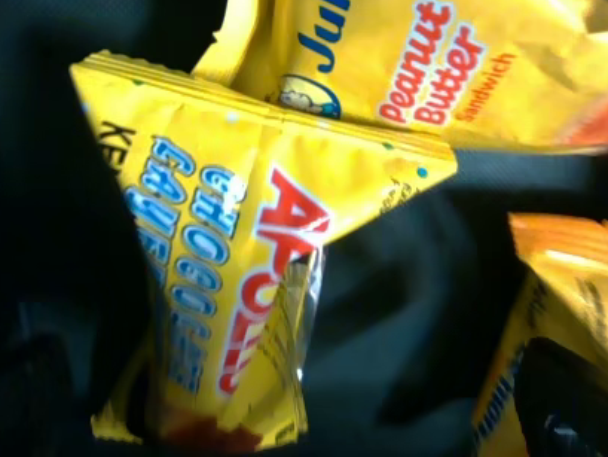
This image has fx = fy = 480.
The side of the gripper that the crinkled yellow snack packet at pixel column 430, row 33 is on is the right.
